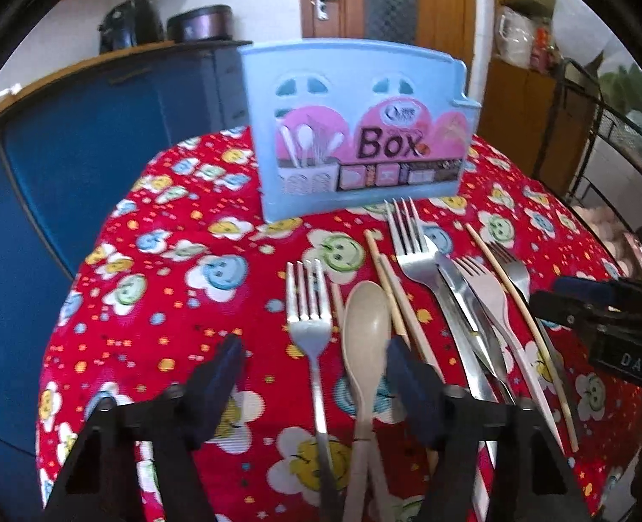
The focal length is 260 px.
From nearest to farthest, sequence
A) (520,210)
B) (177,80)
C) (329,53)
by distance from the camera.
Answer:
(329,53)
(520,210)
(177,80)

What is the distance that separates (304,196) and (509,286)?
163 millimetres

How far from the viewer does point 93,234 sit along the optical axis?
1.299 ft

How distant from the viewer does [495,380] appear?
4.22 inches

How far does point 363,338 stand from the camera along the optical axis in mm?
120

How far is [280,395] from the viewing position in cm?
11.2

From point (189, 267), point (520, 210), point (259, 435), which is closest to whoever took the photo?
point (259, 435)

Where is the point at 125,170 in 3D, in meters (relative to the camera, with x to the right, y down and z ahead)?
(-0.462, -0.220, 0.470)

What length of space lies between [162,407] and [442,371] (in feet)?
0.415

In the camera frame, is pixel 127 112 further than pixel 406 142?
Yes

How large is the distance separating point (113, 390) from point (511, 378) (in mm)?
228

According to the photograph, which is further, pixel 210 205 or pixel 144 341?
pixel 210 205

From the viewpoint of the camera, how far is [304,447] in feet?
0.309

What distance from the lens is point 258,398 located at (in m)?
0.110

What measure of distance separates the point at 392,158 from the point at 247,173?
16.9 cm

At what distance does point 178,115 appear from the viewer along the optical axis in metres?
0.636

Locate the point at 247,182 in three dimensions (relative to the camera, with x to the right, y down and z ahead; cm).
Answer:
(-7.8, -8.4, 26.6)

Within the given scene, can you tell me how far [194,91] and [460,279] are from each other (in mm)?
952

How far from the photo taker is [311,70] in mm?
129

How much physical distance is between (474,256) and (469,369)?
93 millimetres

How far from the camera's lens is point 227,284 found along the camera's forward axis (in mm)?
149

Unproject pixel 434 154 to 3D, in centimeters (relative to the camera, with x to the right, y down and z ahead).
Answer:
(9.2, -8.7, 18.8)

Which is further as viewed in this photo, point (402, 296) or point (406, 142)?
point (406, 142)
